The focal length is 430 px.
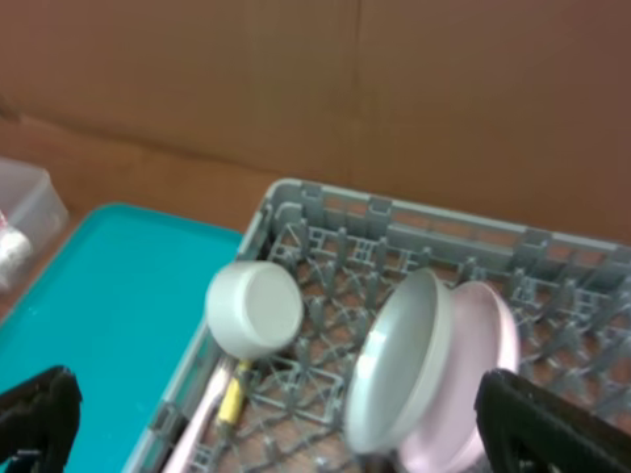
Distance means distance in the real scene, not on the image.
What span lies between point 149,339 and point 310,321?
0.22m

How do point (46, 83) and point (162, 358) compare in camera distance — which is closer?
point (162, 358)

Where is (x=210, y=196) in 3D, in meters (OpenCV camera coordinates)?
(-0.181, -0.069, 0.724)

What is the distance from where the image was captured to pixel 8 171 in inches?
26.08

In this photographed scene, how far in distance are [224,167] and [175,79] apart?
0.562 feet

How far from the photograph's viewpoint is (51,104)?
837mm

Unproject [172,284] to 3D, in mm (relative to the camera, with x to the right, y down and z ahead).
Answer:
(-211, 71, 614)

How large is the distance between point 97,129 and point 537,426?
0.95 metres

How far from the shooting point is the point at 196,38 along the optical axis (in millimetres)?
599

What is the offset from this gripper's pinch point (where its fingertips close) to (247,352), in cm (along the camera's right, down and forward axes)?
(-6.6, 9.3, 36.8)

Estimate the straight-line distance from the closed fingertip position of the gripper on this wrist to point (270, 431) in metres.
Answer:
0.43

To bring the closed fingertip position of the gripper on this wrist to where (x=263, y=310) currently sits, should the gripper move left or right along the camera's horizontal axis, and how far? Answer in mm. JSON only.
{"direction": "left", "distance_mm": 49}

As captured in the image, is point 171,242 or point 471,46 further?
point 171,242

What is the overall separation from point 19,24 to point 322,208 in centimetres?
63.0

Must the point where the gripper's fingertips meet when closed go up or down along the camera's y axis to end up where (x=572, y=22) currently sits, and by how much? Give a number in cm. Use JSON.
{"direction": "up", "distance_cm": 24.6}

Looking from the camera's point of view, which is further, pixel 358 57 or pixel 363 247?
pixel 363 247

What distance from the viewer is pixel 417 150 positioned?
2.040ft

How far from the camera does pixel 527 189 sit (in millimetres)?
609

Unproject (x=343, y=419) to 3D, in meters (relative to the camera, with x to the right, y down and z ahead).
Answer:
(0.031, 0.206, 0.484)

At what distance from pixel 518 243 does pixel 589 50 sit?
22.1 centimetres

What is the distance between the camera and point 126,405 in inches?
19.98

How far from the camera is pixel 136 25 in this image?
2.021ft

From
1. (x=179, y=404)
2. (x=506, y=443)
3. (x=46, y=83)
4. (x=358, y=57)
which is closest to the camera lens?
(x=506, y=443)

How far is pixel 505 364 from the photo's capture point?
0.33 meters

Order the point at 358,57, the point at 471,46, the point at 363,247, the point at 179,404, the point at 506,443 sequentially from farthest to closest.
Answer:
the point at 363,247 > the point at 358,57 > the point at 471,46 > the point at 179,404 > the point at 506,443

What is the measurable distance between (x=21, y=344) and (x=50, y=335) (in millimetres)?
41

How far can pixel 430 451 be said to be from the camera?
39.4 centimetres
